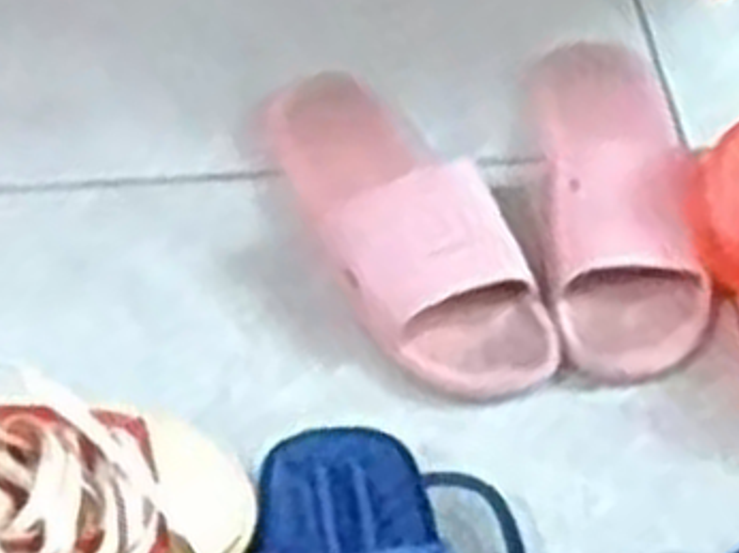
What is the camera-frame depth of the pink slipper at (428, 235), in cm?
93.6
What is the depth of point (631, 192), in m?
0.927
